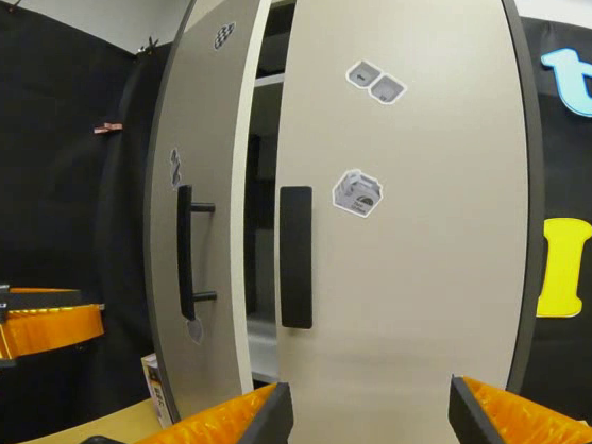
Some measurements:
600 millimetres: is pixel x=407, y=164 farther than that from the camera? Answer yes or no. No.
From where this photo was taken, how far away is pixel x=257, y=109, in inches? 21.3
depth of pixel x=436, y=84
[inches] 11.2
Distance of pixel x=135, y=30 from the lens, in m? 1.031
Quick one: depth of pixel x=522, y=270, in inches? 10.0
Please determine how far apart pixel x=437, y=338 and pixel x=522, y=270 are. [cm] 10.9
